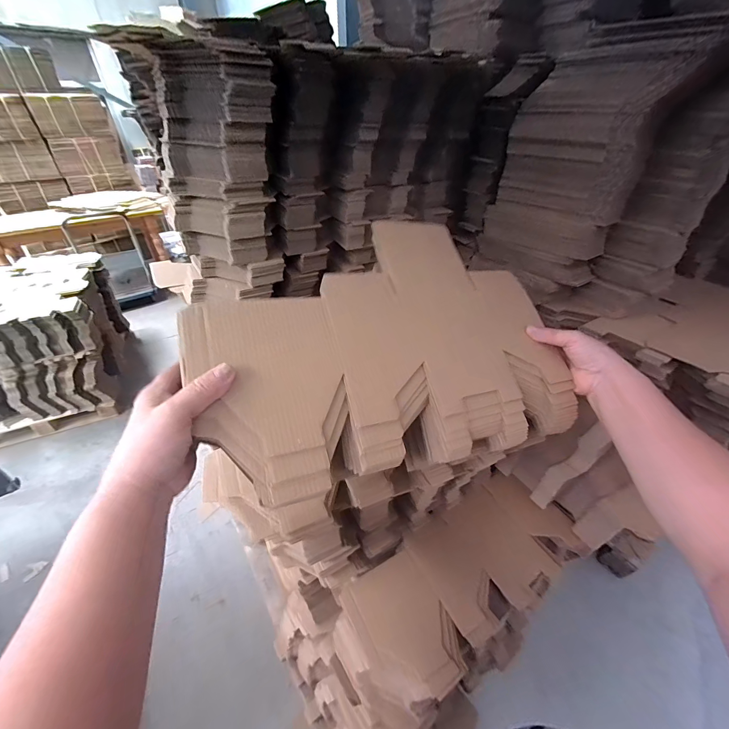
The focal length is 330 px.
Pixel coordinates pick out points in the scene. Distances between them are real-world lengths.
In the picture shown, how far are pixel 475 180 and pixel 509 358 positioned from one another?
38.1 centimetres

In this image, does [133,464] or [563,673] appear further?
[563,673]

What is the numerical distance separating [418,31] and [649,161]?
0.49 metres

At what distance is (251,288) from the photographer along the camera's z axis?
47.6cm

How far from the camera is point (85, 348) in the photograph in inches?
67.52

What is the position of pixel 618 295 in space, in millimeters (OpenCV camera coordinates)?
(409, -110, 527)

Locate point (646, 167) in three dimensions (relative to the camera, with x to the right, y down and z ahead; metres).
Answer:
(0.411, -0.287, 0.478)

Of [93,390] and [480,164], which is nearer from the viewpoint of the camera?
[480,164]

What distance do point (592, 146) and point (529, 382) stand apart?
0.35 meters

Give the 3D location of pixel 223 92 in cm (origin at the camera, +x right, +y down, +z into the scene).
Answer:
(-15.5, -29.8, 35.9)

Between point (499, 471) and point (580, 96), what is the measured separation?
2.107 ft

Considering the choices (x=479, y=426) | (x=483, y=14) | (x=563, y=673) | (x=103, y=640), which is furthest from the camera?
(x=563, y=673)

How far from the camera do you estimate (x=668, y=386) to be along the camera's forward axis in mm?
466

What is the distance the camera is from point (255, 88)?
36.3 cm

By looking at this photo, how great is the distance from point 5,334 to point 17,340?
0.165 feet

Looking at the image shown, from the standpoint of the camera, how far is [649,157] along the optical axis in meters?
0.47

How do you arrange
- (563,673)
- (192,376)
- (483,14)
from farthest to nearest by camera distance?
(563,673) > (483,14) > (192,376)

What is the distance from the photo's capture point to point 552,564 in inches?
22.37

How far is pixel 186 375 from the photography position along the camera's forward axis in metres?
0.27

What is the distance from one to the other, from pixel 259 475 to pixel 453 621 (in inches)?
16.96

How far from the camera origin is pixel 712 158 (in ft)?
1.45

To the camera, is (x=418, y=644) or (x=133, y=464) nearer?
(x=133, y=464)

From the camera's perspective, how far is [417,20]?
0.63 metres
